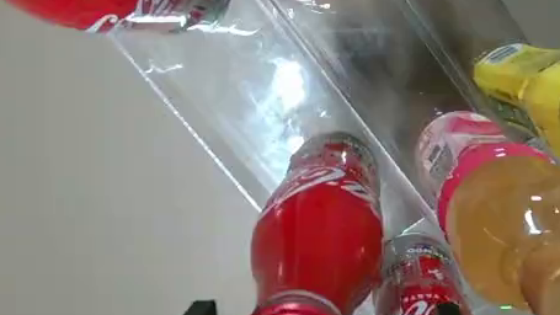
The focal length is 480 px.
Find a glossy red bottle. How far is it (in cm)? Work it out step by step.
Location: (319, 233)
Opposite edges: (253, 271), (370, 290)
Size in pixels = sqrt((370 - 253)^2 + (290 - 271)^2) = 119 px
Real size: about 4.0 cm
Distance from the camera = focal length * real size / size in pixels = 480 * 4.0 / 119 = 16.1 cm
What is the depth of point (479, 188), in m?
0.21
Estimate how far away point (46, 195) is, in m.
0.46
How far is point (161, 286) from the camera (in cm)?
47.8
